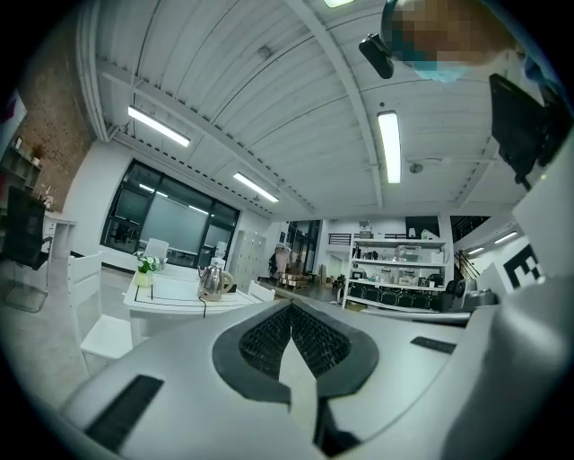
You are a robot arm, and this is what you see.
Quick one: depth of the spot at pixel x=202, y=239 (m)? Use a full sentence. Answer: Looking through the camera, the spot at pixel x=202, y=239 is about 3.60 m away.
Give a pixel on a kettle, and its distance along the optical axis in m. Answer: x=212, y=281, 0.70 m
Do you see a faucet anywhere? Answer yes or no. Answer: no
